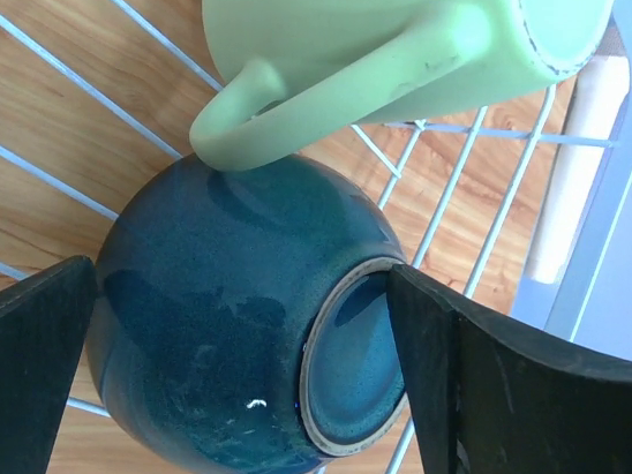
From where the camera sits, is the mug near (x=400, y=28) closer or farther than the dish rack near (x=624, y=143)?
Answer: closer
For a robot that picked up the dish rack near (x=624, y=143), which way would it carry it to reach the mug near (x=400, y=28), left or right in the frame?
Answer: left
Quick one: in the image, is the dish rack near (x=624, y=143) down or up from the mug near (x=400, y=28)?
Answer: down
